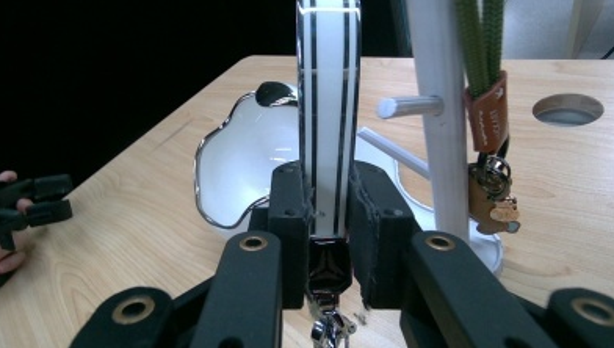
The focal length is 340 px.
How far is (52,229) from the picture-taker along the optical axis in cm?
45.1

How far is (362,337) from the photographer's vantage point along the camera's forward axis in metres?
0.223

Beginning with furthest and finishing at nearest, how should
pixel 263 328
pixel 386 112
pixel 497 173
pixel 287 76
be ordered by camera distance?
pixel 287 76
pixel 497 173
pixel 386 112
pixel 263 328

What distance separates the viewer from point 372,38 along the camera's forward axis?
5.041ft

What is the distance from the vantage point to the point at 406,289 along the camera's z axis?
7.6 cm

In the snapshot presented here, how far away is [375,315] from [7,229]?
1.208 feet

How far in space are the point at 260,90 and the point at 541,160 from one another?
0.758 feet

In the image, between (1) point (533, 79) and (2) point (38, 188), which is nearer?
(1) point (533, 79)

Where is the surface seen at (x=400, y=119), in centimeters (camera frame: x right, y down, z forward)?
(10.2, -5.9, 37.5)

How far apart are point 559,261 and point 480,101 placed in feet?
0.473

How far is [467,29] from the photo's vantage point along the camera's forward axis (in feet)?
0.405

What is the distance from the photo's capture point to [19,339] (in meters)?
0.322

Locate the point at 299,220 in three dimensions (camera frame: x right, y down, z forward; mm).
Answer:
(-2, 10, 74)

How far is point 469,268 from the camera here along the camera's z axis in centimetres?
6.3

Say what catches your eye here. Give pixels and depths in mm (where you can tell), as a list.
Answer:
- white stand [439, 126]: 159 mm
- brown leather tag [491, 115]: 149 mm
- metal ring [328, 329]

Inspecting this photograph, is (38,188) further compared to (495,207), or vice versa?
(38,188)

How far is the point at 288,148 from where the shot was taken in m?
0.312

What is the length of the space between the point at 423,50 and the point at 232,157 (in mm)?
216
